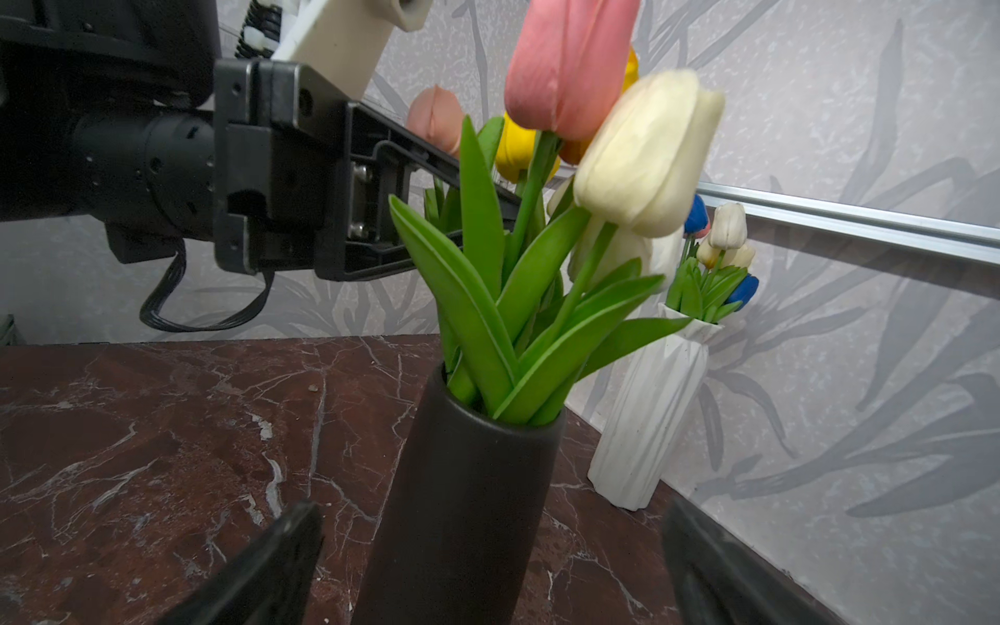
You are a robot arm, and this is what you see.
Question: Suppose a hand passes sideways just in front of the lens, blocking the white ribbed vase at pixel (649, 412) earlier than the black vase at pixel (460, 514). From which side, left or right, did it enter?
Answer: right

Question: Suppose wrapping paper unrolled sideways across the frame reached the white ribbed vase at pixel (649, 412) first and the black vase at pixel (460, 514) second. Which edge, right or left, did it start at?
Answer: right

